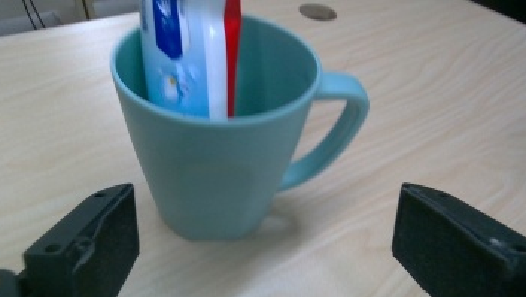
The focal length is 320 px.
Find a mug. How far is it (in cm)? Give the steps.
Pixel: (216, 166)
Endpoints: (136, 150), (354, 77)
Size in the image = √((354 − 136)² + (150 − 77)²) = 230 px
True size ≈ 10.9 cm
Depth = focal length × true size / size in the image = 320 × 10.9 / 230 = 15.2 cm
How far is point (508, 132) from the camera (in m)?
0.29
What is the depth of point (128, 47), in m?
0.15
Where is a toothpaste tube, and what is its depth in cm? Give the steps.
Pixel: (191, 27)
Endpoints: (143, 60), (236, 60)
Size in the image = 236 − 143 = 93 px
True size ≈ 4.1 cm
Depth = focal length × true size / size in the image = 320 × 4.1 / 93 = 14.1 cm
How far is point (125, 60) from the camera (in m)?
0.15
